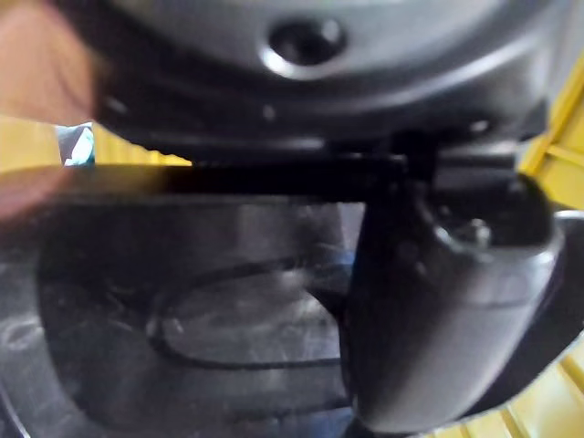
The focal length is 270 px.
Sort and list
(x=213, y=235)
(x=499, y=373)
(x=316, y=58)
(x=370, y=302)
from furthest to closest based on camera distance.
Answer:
(x=499, y=373) → (x=213, y=235) → (x=370, y=302) → (x=316, y=58)

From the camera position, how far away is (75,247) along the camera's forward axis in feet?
0.282

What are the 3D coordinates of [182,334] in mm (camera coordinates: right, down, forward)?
(-49, 39, 110)

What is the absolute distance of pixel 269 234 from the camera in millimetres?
95

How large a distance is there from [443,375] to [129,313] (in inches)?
4.14

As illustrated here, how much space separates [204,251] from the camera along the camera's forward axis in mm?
97

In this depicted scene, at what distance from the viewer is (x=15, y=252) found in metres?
0.081

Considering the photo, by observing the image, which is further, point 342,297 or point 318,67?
point 342,297

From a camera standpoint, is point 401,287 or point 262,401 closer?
point 401,287

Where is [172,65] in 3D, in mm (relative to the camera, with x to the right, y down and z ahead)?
(-21, -27, 44)

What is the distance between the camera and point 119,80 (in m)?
0.048

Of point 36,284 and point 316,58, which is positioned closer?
point 316,58

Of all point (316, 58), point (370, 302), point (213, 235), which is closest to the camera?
point (316, 58)

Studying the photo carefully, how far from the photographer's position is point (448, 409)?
65 millimetres

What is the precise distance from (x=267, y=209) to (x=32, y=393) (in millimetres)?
102

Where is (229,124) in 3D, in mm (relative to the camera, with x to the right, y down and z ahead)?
(-14, -21, 52)

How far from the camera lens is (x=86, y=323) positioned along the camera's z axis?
0.102m

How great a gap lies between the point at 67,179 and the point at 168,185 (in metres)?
0.027

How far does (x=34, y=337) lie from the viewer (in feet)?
0.311

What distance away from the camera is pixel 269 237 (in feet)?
0.315

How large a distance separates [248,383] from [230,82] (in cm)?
11.8

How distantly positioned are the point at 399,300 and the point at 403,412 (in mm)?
34

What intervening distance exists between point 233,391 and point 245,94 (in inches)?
4.73
